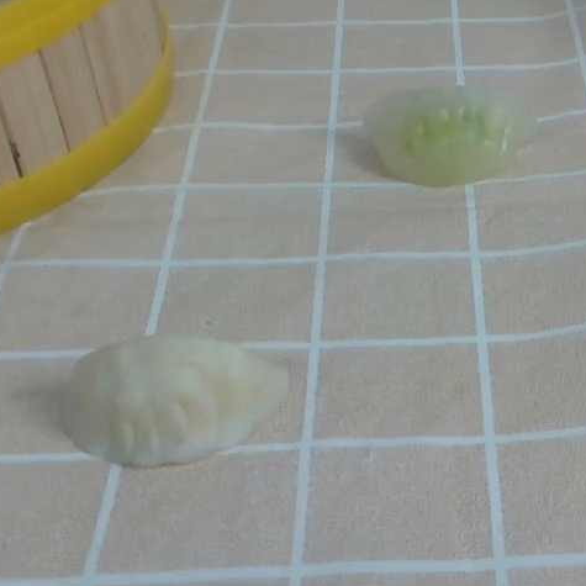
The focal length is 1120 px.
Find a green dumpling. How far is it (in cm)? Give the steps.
Position in the image: (450, 135)
Edges: (371, 142), (535, 130)
Span in pixels = √((535 − 371)² + (142 − 130)²) = 164 px
True span ≈ 5.8 cm
Distance from the camera = focal length × true span ÷ span in pixels = 1120 × 5.8 ÷ 164 = 39.6 cm
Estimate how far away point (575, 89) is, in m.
0.420
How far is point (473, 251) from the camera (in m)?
0.350
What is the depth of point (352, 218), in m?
0.365
